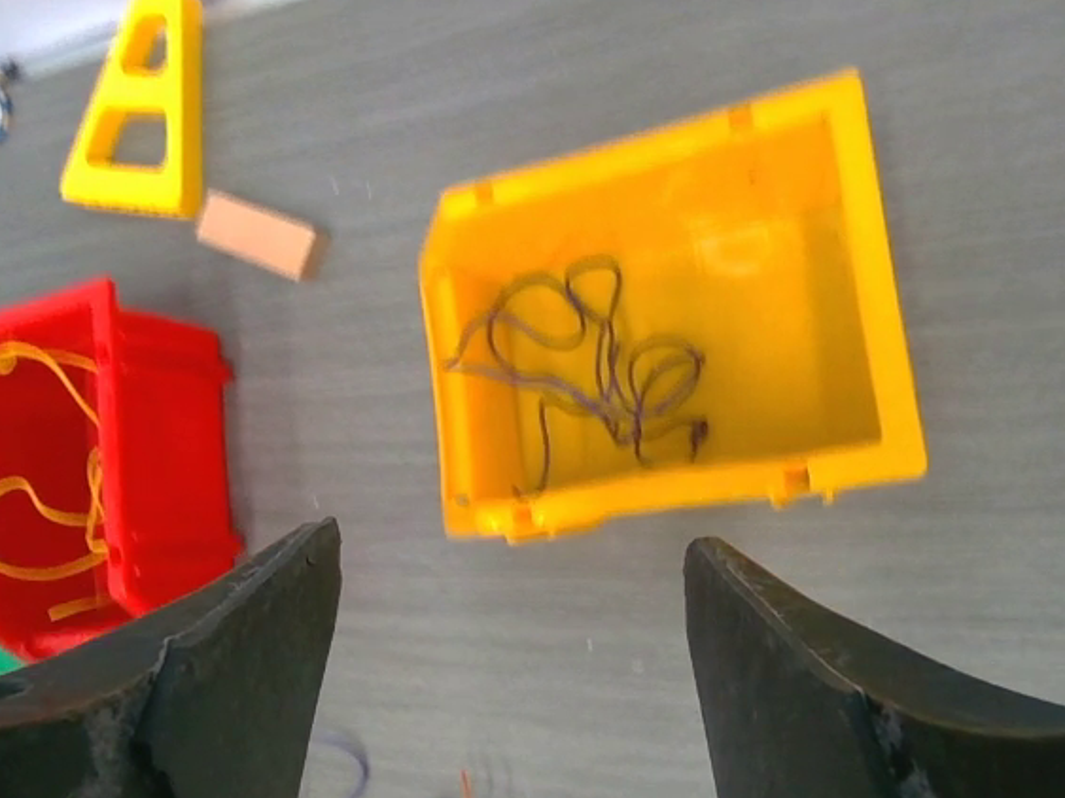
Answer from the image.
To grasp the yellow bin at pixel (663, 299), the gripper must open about 12.0cm.
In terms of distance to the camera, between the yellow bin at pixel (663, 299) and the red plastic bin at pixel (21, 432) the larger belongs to the red plastic bin.
